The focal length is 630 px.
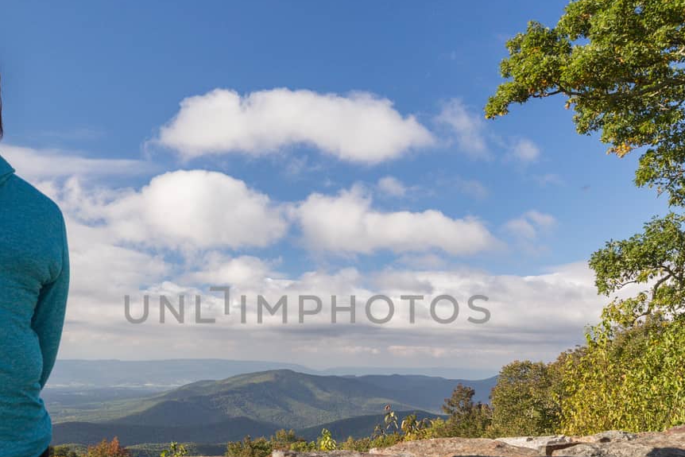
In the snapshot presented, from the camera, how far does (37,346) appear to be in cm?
189

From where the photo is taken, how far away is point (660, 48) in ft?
36.5

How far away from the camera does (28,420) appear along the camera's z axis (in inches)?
76.0

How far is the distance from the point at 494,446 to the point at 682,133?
448 inches

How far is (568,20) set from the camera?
1249cm

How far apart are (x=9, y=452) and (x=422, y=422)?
1292cm

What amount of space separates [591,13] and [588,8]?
139 mm

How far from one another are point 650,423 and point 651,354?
1144mm

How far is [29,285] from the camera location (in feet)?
6.35

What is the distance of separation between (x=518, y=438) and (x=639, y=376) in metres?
6.92

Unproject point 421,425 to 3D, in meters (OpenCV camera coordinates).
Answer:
(1.75, 4.45, 13.75)

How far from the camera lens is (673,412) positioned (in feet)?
30.1

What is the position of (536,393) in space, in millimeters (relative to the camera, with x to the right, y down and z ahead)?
(10761, 9356, 34906)

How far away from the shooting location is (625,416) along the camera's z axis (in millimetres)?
9453

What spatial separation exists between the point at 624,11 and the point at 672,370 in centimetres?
600

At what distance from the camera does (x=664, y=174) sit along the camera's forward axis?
43.2 ft

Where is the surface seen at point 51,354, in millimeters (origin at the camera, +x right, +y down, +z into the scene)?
(-1056, 457, 2171)

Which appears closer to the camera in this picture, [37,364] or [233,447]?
[37,364]

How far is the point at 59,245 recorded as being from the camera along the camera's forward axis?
2020 mm
